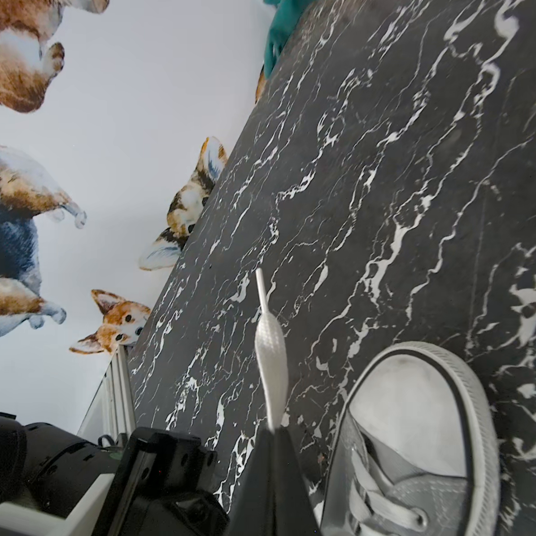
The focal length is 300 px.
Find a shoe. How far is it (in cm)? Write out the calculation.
Location: (414, 466)
Opposite edges: (335, 440), (496, 440)
Apparent size = 496 - 335 = 161 px
Real size ≈ 9.0 cm
Distance from the camera = focal length * real size / apparent size = 300 * 9.0 / 161 = 16.8 cm
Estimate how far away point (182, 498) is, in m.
0.173
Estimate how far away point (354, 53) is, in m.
0.374
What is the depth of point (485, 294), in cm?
19.3
